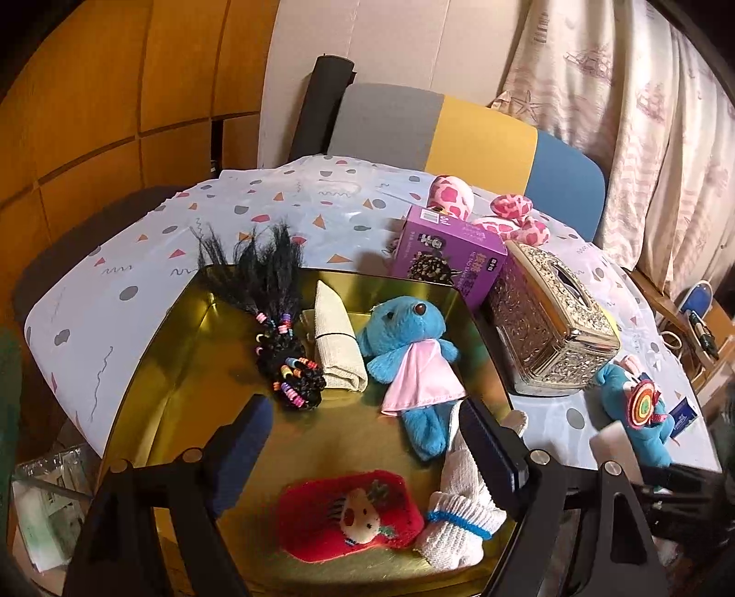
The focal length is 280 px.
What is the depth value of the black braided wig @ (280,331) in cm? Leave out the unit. 21.5
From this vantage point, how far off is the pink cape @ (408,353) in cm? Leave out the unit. 22.9
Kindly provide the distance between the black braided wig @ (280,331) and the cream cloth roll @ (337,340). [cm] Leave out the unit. 4.8
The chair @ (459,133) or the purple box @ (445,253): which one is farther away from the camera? chair
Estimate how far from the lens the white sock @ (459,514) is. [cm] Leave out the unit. 12.6
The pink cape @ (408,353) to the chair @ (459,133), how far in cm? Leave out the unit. 94.7
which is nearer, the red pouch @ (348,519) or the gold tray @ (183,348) red pouch
